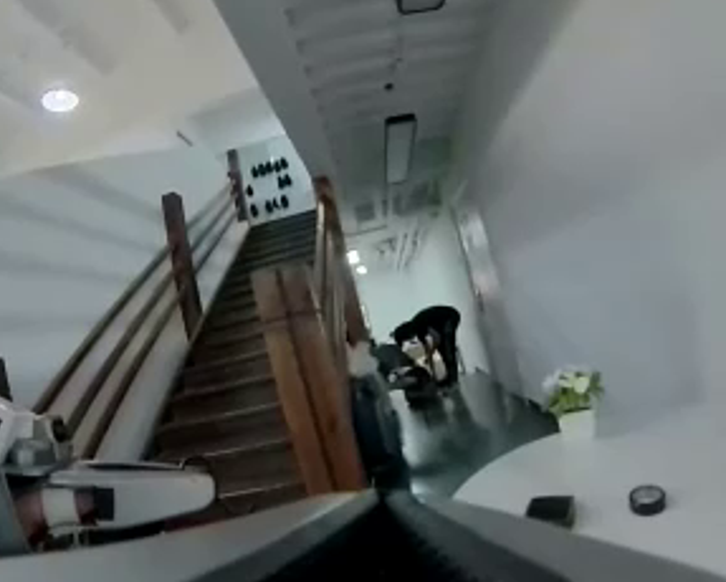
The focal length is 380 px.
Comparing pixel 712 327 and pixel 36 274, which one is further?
pixel 36 274

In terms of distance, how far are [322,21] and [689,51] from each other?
167.3 cm

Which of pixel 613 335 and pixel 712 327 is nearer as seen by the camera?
pixel 712 327

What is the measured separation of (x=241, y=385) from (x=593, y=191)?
2.32 m

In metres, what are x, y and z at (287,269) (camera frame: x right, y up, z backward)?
(-0.215, 0.061, -1.073)

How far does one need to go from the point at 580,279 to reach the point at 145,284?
2.90 metres

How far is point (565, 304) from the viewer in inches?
79.53

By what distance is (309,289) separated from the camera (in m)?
1.07

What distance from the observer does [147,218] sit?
3.02 meters

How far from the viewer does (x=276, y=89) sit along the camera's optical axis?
1934 mm

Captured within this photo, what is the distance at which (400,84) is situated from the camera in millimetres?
2495

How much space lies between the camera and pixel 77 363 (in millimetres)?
1786

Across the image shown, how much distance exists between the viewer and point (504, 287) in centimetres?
304.6

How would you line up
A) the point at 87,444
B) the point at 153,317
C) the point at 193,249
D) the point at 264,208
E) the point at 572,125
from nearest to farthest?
the point at 572,125 → the point at 87,444 → the point at 153,317 → the point at 193,249 → the point at 264,208

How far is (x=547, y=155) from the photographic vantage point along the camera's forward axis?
5.947 ft

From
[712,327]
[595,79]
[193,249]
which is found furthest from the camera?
[193,249]

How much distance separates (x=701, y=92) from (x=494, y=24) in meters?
1.53

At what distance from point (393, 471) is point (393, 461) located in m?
0.07

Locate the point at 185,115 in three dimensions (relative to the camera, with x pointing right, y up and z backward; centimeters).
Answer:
(-285.8, 281.5, -560.2)

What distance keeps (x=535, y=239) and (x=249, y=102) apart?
5234mm

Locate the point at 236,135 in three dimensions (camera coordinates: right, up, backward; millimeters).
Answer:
(-2195, 2677, -6228)

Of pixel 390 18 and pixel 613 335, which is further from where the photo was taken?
pixel 390 18

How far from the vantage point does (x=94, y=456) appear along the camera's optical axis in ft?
5.50
